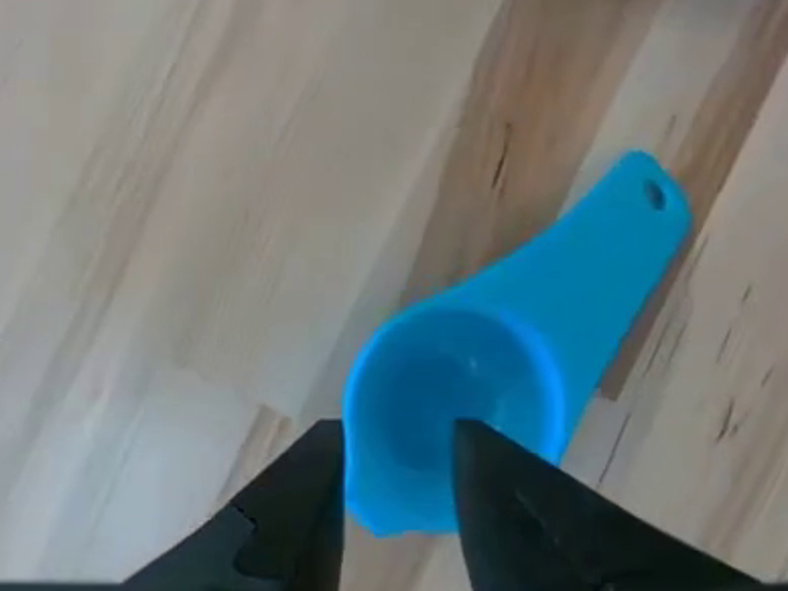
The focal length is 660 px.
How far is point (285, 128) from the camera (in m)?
0.194
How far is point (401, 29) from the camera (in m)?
0.195
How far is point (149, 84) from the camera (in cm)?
19.0
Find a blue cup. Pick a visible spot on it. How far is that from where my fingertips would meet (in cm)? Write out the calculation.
Where the fingertips would meet: at (406, 452), depth ≈ 11.0 cm
Blue cup: at (492, 354), depth ≈ 18.6 cm
Forward = object depth - fingertip depth = 18.6 - 11.0 = 7.6 cm
Right of the fingertips ≈ 3.2 cm
Down from the fingertips ≈ -1.4 cm
Distance = sqrt(forward^2 + right^2 + down^2) = sqrt(7.6^2 + 3.2^2 + (-1.4)^2) = 8.4 cm
